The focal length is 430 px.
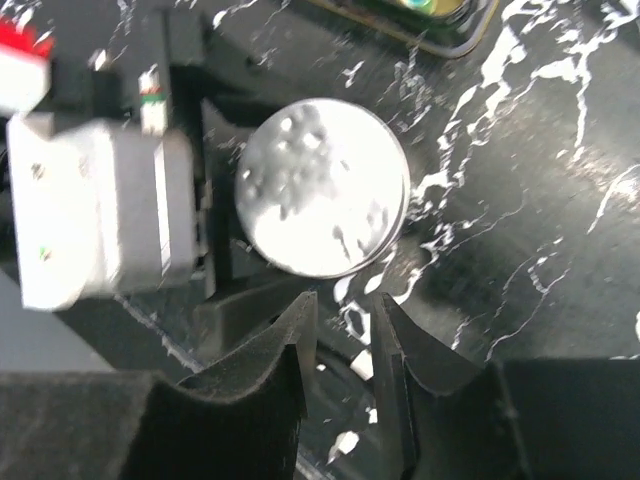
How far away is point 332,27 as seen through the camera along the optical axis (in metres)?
0.26

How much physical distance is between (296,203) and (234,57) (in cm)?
6.8

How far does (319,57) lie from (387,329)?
210mm

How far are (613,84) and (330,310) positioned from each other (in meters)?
0.20

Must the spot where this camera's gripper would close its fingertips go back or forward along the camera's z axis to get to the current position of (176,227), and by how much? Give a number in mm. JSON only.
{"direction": "back", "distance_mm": 28}

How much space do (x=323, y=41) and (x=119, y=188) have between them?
19.9 cm

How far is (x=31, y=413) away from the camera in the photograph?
3.3cm

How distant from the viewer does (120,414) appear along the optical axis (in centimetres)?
3.3

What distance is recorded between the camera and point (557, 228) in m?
0.23

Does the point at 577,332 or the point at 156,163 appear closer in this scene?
the point at 156,163

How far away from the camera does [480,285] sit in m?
0.24

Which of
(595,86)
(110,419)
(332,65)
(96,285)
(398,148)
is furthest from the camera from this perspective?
(332,65)

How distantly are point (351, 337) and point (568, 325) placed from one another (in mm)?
127

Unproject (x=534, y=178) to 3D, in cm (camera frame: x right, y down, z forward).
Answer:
(11.6, -3.3, 22.7)

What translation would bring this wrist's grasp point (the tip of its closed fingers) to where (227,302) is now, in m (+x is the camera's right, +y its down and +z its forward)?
(-0.044, 0.004, 0.023)

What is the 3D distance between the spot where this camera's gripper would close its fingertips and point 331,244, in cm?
5.5

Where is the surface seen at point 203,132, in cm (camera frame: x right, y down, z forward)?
(-5.2, -4.9, 20.0)

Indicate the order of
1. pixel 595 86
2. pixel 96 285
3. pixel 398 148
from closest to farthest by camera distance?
pixel 96 285 → pixel 398 148 → pixel 595 86

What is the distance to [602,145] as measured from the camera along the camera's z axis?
0.21m

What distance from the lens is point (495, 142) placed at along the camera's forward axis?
0.23m

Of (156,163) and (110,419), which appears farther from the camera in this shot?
(156,163)

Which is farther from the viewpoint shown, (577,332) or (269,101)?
(577,332)

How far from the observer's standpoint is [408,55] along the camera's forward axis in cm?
24.6

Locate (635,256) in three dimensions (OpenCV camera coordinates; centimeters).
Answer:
(16.4, 0.8, 21.2)

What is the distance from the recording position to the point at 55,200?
10.8 cm

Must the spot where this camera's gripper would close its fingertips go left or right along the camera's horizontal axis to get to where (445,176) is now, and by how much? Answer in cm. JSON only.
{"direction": "right", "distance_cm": 6.4}

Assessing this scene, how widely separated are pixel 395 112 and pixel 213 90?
0.11 meters
